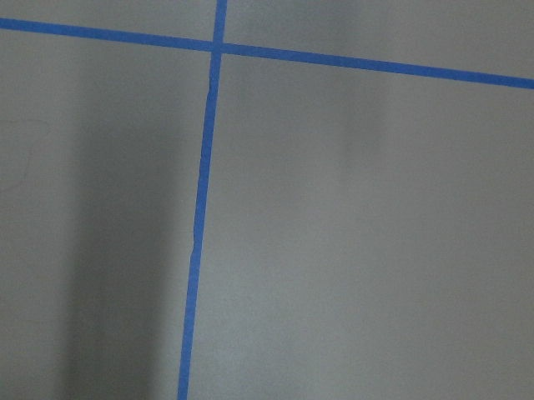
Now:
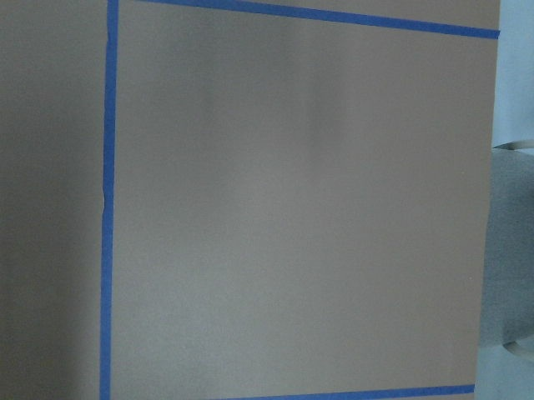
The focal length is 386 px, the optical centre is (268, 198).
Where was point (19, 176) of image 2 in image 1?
[119, 215]
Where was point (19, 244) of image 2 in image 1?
[114, 278]
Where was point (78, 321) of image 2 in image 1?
[160, 355]
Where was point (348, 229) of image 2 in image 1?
[430, 287]
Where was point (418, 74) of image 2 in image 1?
[515, 131]
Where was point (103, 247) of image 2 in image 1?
[189, 287]
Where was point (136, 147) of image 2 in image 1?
[227, 193]
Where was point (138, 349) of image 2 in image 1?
[214, 388]
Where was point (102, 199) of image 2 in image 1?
[191, 241]
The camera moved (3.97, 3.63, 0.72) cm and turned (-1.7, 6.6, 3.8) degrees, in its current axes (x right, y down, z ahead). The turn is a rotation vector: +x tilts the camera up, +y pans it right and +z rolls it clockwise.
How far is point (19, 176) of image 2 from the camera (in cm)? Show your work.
In image 1: (119, 215)
Lens distortion: small
Corrected for the turn = (119, 215) rotated by (1.7, -6.6, -3.8) degrees = (67, 216)
Shift in x = 67 - 19 = 48 px
Pixels from centre = 67 - 268 = -201 px
Depth = (focal length * move right - pixels from centre * move ahead) / shift = (386 * 3.97 - (-201) * 0.72) / 48 = (1532.42 - (-144.72)) / 48 = 1677.14 / 48 = 34.9 cm
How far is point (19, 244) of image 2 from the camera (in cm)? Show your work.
In image 1: (114, 278)
Lens distortion: small
Corrected for the turn = (114, 278) rotated by (1.7, -6.6, -3.8) degrees = (67, 282)
Shift in x = 67 - 19 = 48 px
Pixels from centre = 67 - 268 = -201 px
Depth = (focal length * move right - pixels from centre * move ahead) / shift = (386 * 3.97 - (-201) * 0.72) / 48 = (1532.42 - (-144.72)) / 48 = 1677.14 / 48 = 34.9 cm
